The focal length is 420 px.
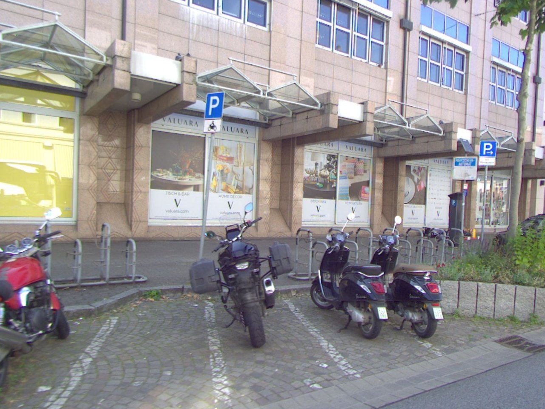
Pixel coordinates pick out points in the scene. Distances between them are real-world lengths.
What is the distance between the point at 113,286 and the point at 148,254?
3071 mm

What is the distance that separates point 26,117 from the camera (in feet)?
35.3

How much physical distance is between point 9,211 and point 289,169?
8319 millimetres

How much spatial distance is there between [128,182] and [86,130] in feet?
5.44

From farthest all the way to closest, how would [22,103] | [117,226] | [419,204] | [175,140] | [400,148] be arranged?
1. [419,204]
2. [400,148]
3. [175,140]
4. [117,226]
5. [22,103]

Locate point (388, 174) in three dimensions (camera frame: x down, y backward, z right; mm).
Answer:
(-1223, -17680, 4897)

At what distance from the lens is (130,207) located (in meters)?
11.5

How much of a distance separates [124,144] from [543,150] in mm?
16819

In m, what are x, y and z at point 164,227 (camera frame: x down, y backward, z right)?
(0.63, -12.04, -3.10)

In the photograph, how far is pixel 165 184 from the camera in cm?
1226

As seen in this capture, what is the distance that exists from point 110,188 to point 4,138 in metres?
2.73

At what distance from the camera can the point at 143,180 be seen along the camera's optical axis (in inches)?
458

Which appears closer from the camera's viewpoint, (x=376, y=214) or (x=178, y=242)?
(x=178, y=242)

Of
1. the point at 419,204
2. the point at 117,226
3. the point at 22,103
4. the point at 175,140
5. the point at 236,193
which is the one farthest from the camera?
the point at 419,204

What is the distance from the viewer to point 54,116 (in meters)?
11.1

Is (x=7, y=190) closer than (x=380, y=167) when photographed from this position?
Yes

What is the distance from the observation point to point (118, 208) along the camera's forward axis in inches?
464

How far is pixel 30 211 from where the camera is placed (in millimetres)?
10838

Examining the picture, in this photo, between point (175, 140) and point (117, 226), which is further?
point (175, 140)

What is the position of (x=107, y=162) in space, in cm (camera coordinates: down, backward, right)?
(-113, -1182, -462)

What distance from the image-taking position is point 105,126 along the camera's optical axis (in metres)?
11.8

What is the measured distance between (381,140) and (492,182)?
34.5 ft

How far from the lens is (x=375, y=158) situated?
55.0 ft
